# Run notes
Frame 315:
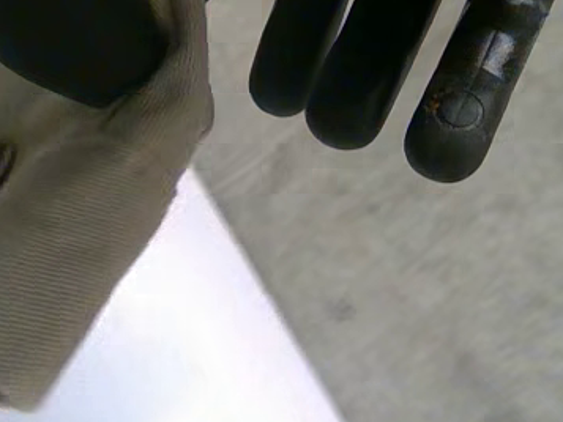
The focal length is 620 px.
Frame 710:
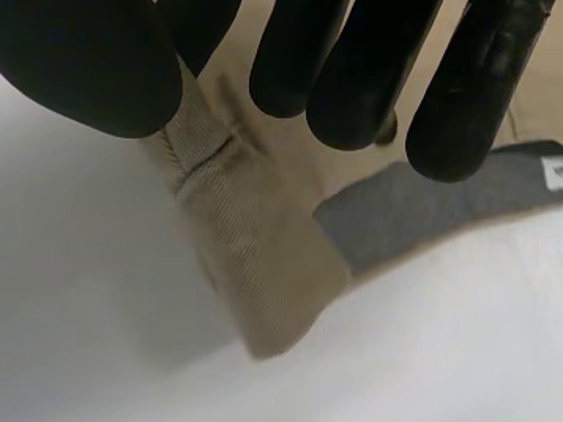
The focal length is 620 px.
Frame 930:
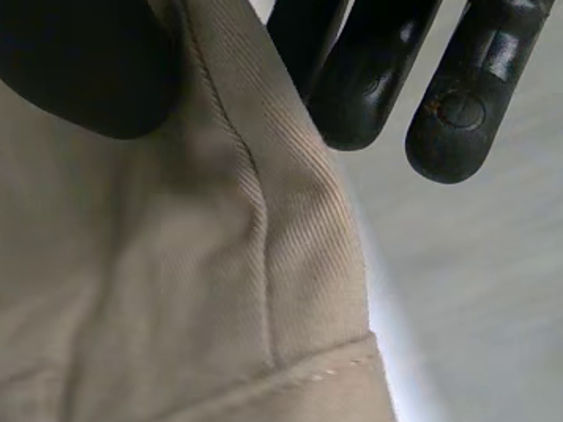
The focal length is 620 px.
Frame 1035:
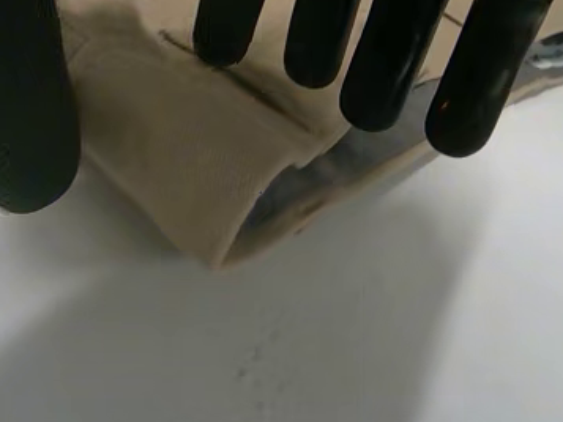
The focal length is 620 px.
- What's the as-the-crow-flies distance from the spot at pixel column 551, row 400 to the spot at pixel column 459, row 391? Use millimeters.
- 36 millimetres
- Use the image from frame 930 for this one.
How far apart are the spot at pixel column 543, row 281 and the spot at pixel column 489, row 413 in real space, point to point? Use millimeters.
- 137 millimetres
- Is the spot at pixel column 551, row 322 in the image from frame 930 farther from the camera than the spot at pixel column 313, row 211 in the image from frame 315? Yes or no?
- no
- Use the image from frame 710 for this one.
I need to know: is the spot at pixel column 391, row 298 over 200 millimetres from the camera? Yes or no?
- yes
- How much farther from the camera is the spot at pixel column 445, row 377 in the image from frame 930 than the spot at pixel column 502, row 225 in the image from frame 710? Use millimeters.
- 288 millimetres
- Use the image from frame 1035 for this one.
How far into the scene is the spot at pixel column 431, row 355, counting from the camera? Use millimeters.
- 227 millimetres
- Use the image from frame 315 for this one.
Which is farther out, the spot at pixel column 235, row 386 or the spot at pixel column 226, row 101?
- the spot at pixel column 226, row 101
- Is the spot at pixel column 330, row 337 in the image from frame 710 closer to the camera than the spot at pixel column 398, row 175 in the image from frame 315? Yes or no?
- yes
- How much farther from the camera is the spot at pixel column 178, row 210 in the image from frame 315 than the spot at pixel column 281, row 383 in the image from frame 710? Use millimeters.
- 435 millimetres
